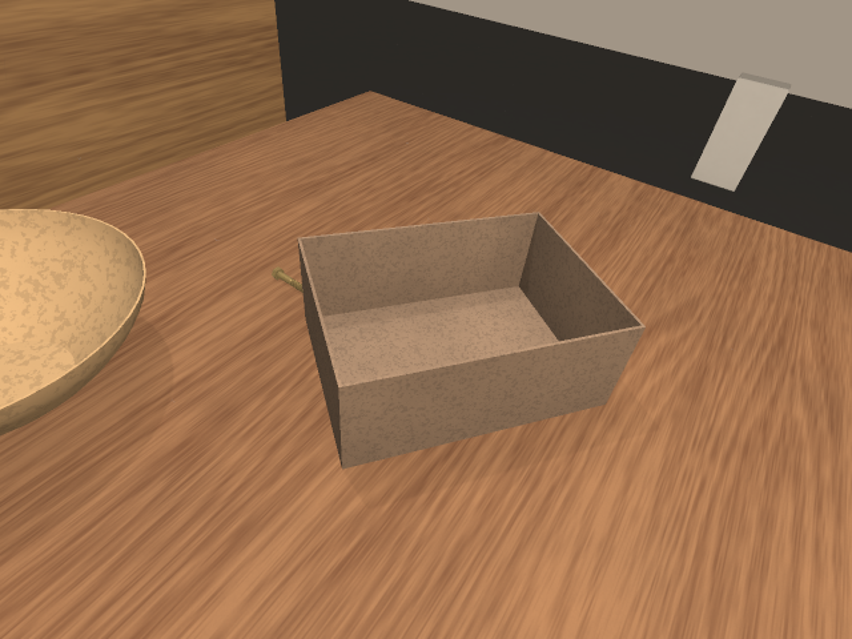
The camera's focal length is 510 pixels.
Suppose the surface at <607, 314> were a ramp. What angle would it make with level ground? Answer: 90°
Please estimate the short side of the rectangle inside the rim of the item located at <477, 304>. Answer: 4.4in
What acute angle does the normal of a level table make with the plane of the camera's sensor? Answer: 42°
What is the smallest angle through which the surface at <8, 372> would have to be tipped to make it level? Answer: 0°
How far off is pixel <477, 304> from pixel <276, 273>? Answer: 5.6in
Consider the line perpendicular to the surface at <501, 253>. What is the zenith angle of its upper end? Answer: 90°
